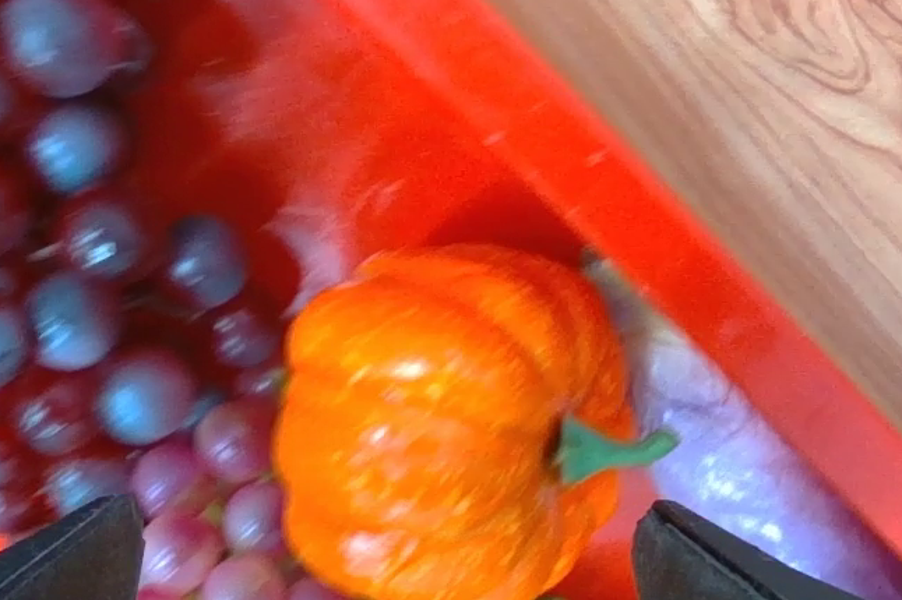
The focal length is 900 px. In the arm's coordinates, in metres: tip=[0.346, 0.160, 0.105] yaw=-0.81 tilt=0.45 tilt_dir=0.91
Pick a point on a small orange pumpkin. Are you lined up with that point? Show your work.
Small orange pumpkin: pixel (436, 427)
Spot straight below the gripper: (384, 487)
Offset right in the picture ≈ 0.008 m
Offset up in the picture ≈ 0.010 m
Picture right, in the arm's axes = (cos(yaw), sin(yaw)) = (cos(-0.81), sin(-0.81)) = (0.689, -0.724)
Picture up, in the arm's axes = (-sin(yaw), cos(yaw)) = (0.724, 0.689)
Move = offset right × picture right + offset up × picture up = 0.008 × (0.689, -0.724) + 0.010 × (0.724, 0.689) = (0.013, 0.001) m
Goal = tip + move = (0.346, 0.160) + (0.013, 0.001) = (0.359, 0.161) m
Length of the move = √(0.013² + 0.001²) = 0.013 m
Lined up (within 0.02 m)? 0.013 < 0.02, so yes
